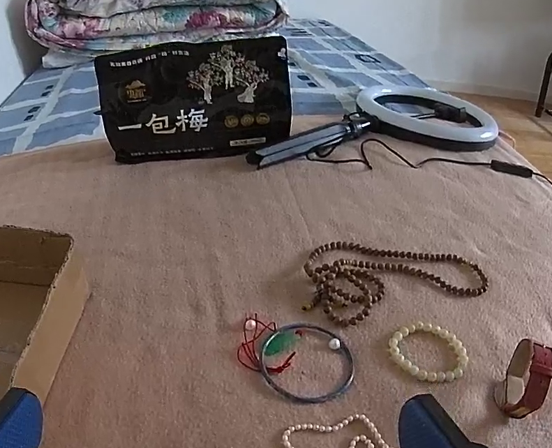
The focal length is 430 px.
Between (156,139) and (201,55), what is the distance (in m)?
0.12

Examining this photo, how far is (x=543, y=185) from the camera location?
21.89 inches

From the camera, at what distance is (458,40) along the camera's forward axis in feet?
5.51

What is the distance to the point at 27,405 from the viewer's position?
89 mm

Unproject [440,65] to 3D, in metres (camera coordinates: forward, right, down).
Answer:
(1.740, 0.749, -0.717)

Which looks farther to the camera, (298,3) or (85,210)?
(298,3)

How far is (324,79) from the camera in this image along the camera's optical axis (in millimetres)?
884

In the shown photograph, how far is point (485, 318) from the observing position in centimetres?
34.1

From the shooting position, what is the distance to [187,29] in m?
1.07

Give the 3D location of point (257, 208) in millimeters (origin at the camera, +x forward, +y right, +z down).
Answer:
(454, -20, -16)

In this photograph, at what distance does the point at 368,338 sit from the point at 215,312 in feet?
0.41

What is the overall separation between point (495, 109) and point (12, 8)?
1.89 metres

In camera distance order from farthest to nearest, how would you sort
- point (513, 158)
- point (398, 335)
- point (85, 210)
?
1. point (513, 158)
2. point (85, 210)
3. point (398, 335)

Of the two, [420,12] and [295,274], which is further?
[420,12]

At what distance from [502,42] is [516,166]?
1.56 metres

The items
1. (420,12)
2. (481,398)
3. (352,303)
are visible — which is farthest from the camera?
(420,12)

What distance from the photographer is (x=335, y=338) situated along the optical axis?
31.9 cm

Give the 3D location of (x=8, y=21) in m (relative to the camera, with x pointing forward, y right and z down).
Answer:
(0.875, -0.666, -0.558)

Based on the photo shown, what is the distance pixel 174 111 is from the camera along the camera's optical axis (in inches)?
19.82

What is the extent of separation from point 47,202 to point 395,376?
16.49 inches

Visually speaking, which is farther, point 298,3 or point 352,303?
point 298,3

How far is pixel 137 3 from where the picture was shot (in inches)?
39.12

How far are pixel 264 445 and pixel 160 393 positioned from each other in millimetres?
81
